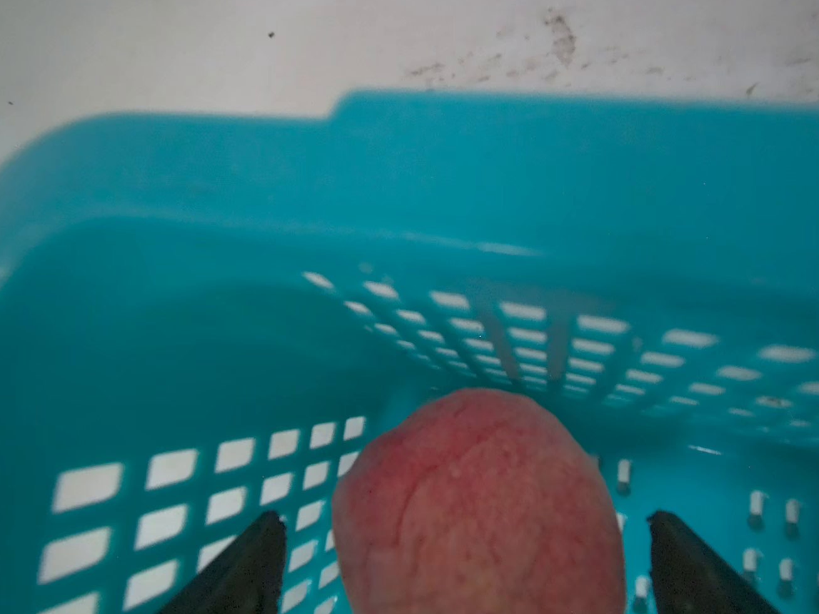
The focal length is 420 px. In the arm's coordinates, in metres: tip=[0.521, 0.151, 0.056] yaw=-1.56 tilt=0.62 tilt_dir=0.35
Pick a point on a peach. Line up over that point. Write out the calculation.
Peach: at (479, 542)
Going straight down, the gripper lands at: (462, 537)
Gap right in the image ≈ 0.008 m
Gap up in the image ≈ 0.006 m
Image right, in the arm's axes = (cos(yaw), sin(yaw)) = (cos(-1.56), sin(-1.56)) = (0.011, -1.000)
Image up, in the arm's axes = (-sin(yaw), cos(yaw)) = (1.000, 0.011)
Move = gap right * image right + gap up * image up = 0.008 * (0.011, -1.000) + 0.006 * (1.000, 0.011) = (0.006, -0.008) m
New position = tip + move = (0.521, 0.151) + (0.006, -0.008) = (0.527, 0.143) m
Length of the move = sqrt(0.006^2 + (-0.008)^2) = 0.010 m
Lined up before moving (within 0.02 m)? 0.010 < 0.02, so yes
